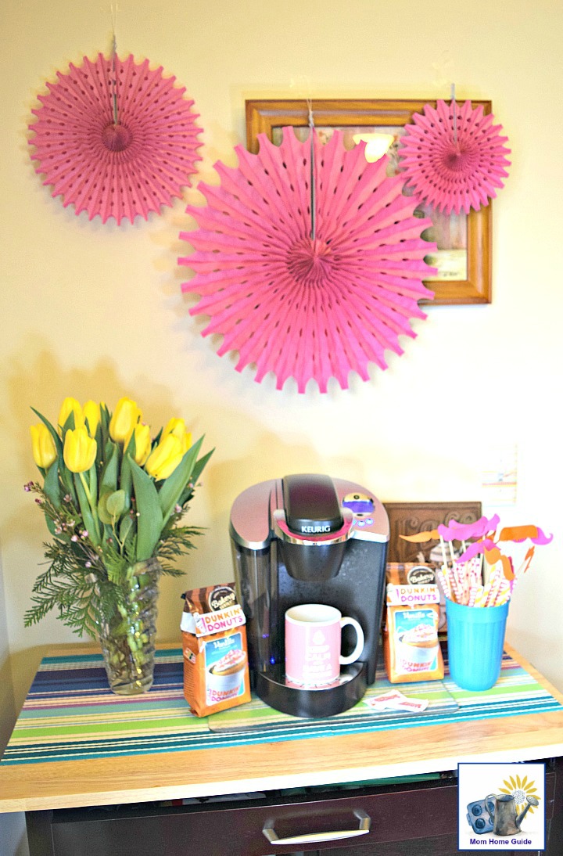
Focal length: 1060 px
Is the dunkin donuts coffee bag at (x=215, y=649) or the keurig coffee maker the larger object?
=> The keurig coffee maker wins.
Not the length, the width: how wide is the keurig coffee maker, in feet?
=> roughly 0.7 feet
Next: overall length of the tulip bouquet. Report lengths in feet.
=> Around 1.3 feet long.
